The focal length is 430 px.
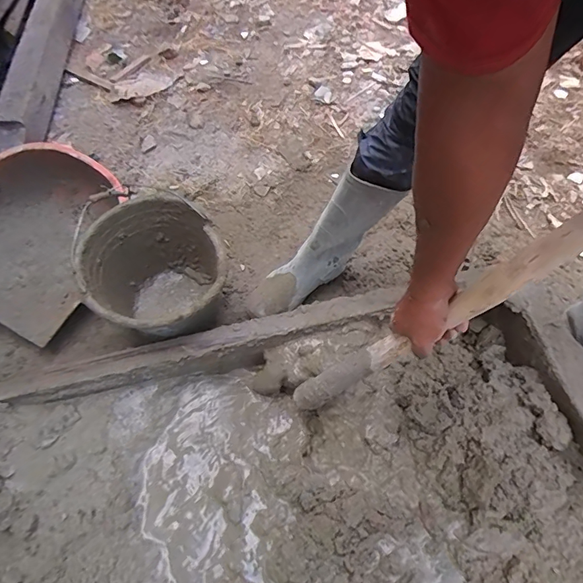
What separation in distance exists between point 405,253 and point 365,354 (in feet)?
1.590

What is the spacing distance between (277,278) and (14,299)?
61.6cm

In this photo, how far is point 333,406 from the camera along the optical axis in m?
0.762

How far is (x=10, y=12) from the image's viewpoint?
1364mm

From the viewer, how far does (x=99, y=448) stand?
0.775m

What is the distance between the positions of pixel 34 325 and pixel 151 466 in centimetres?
44.0

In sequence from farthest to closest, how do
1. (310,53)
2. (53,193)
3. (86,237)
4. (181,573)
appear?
(310,53)
(53,193)
(86,237)
(181,573)

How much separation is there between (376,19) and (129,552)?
1.776m

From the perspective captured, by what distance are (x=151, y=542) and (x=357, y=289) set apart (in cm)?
64.7

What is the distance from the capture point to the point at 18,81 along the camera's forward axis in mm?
1176

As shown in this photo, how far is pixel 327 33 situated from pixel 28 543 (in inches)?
66.54

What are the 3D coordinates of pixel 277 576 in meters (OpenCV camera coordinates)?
(-0.022, 0.446, 0.674)

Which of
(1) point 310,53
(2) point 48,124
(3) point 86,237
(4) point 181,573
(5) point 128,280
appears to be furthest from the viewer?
(1) point 310,53

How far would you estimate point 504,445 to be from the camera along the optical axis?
0.729 metres

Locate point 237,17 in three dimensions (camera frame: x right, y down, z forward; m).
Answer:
(-0.204, -1.027, 1.615)

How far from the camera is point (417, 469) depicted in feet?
2.355

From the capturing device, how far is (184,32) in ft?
5.184

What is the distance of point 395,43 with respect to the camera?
4.921 ft

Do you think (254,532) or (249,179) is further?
(249,179)

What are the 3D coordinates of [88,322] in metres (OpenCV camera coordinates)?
(-0.465, 0.072, 0.986)

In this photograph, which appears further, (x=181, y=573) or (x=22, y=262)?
(x=22, y=262)

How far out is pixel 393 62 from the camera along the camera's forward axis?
1.449 m

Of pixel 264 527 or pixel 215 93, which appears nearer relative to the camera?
pixel 264 527
